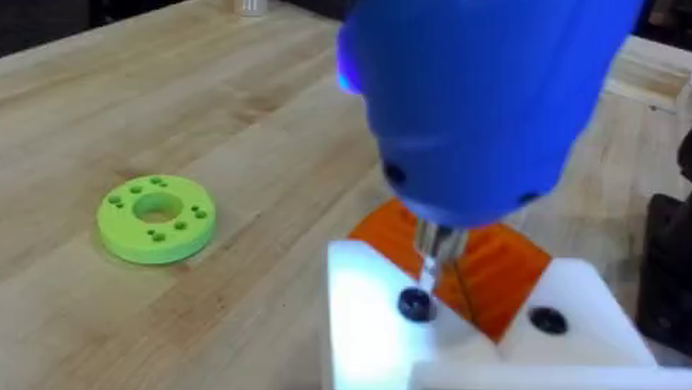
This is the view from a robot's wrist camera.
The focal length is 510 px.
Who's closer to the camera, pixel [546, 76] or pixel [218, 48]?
Pixel [546, 76]

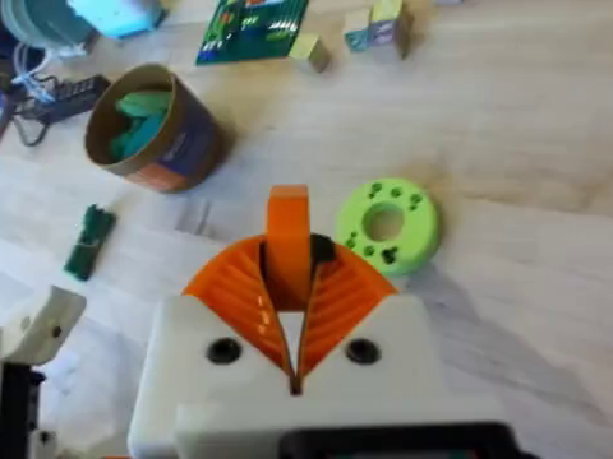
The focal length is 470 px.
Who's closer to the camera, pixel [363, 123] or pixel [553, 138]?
Pixel [553, 138]

